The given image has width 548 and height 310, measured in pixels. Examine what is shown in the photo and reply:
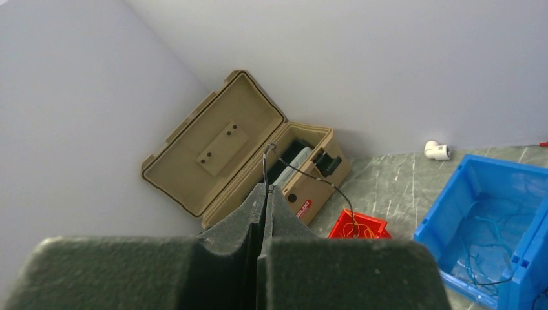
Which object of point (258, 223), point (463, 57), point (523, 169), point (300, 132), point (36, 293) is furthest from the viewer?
point (300, 132)

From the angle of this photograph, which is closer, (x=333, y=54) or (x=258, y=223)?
(x=258, y=223)

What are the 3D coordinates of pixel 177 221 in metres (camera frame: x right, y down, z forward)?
(-0.320, 0.214, 0.880)

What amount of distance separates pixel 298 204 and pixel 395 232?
0.837 ft

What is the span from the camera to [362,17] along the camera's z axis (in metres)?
0.581

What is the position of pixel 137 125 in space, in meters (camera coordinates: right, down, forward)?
(-0.415, -0.082, 0.817)

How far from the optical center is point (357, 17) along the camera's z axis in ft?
1.921

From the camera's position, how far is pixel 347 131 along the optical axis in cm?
86.6

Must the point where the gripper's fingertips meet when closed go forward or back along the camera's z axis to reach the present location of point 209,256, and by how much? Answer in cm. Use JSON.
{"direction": "back", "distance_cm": 10.9}

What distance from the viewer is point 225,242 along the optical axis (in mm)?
72

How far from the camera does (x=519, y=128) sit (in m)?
0.600

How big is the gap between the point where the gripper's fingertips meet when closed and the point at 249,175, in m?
0.765

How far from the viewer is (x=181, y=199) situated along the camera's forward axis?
860mm

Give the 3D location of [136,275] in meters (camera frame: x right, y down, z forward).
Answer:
(-0.016, 0.013, 0.030)

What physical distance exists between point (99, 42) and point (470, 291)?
1.017m

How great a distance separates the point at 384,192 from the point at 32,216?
34.14 inches

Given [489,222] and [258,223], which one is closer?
[258,223]

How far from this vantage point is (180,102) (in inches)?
35.97

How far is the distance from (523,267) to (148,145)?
2.889 feet

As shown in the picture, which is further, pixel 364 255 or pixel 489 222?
pixel 489 222

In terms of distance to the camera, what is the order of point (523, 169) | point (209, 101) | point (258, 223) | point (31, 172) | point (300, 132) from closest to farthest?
point (258, 223) → point (523, 169) → point (31, 172) → point (209, 101) → point (300, 132)

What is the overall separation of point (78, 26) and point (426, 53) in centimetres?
85.7

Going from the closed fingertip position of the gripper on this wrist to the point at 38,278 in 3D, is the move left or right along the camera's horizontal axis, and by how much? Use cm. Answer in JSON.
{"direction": "left", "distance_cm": 2.0}

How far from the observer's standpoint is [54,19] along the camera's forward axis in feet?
2.283

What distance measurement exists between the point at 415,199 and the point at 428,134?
0.177 m

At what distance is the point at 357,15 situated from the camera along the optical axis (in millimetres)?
582

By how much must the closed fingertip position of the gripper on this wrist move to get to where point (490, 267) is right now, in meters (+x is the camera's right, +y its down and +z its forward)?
(0.392, 0.189, 0.357)
